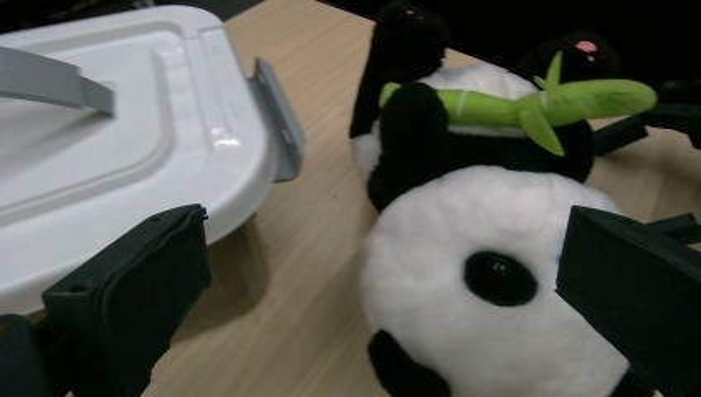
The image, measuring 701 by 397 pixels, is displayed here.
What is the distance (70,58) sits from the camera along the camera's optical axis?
0.623ft

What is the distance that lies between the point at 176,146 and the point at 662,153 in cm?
38.5

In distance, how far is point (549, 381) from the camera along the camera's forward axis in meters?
0.13

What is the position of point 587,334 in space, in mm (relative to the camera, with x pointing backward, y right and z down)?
(-132, 88, 50)

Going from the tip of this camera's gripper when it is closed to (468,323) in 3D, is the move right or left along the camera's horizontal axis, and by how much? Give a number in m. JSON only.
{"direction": "right", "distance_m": 0.037}

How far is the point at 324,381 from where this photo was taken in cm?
21.3

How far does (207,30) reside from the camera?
0.20 meters

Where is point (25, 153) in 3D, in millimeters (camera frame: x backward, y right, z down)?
(-146, -134, -19)

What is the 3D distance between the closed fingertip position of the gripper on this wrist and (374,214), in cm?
17.1

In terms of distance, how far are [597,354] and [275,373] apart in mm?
167

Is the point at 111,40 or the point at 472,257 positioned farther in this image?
the point at 111,40

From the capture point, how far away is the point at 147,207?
0.415ft

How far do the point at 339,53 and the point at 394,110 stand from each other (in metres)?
0.27

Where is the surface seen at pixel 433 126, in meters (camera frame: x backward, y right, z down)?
(-0.181, 0.042, -0.036)

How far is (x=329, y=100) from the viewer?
0.37 meters

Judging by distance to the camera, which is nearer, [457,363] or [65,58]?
[457,363]

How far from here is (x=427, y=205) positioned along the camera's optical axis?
0.16 meters

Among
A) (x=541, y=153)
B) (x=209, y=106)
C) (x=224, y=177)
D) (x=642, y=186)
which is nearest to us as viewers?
(x=224, y=177)

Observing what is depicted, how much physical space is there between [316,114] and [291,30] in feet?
0.56

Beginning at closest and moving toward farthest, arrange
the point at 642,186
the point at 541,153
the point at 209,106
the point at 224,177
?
the point at 224,177 → the point at 209,106 → the point at 541,153 → the point at 642,186

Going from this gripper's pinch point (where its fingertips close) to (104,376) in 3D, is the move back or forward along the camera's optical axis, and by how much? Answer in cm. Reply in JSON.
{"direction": "back", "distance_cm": 5.6}

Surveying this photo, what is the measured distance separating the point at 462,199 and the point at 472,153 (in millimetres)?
46

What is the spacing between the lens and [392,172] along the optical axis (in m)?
0.20

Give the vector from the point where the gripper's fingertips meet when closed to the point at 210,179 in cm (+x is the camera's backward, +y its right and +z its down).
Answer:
(-1.8, -6.1, -1.5)

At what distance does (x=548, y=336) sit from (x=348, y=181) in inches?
7.79

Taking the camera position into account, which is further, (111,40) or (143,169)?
(111,40)

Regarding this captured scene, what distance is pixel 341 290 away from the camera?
0.808 feet
